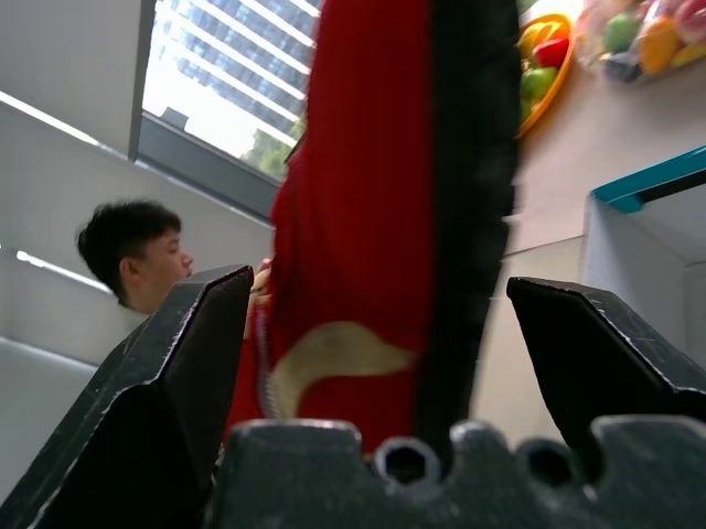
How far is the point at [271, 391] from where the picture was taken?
About 0.110 m.

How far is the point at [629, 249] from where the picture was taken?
About 0.235 m.

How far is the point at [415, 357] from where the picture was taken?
About 0.093 m.

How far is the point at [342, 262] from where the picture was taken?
About 0.087 m.

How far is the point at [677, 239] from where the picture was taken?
About 0.244 m.

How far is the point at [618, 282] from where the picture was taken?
About 0.225 m.

